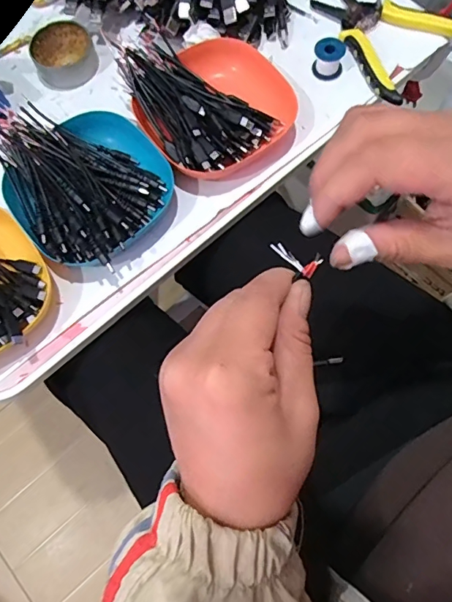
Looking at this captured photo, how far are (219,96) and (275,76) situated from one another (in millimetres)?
58

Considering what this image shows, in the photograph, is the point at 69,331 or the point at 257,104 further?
the point at 257,104

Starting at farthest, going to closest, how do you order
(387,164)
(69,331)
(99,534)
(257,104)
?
(99,534)
(257,104)
(69,331)
(387,164)

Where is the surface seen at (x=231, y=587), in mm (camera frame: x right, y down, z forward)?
(2, 119, 190)

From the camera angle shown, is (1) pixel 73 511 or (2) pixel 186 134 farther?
(1) pixel 73 511

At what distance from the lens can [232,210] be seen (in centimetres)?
42.5

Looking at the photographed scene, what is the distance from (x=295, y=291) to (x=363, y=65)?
354mm

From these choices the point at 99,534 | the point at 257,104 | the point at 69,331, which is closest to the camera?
the point at 69,331

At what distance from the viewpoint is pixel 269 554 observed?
7.59 inches

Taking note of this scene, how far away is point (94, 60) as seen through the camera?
1.583 feet

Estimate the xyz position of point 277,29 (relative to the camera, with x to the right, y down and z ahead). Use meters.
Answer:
(0.054, -0.283, 0.477)

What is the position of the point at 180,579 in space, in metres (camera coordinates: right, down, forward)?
(-0.019, 0.118, 0.193)

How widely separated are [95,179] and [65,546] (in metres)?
0.728

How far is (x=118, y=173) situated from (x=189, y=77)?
0.117 meters

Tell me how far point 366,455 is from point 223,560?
24.8 centimetres

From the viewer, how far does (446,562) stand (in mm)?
200

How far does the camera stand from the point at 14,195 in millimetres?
407

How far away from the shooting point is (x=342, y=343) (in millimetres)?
420

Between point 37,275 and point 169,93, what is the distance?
0.673 feet

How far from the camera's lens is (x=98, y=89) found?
476 mm

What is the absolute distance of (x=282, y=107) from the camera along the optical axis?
1.442ft

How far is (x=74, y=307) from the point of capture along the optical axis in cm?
40.4

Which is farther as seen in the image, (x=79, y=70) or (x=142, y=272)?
(x=79, y=70)
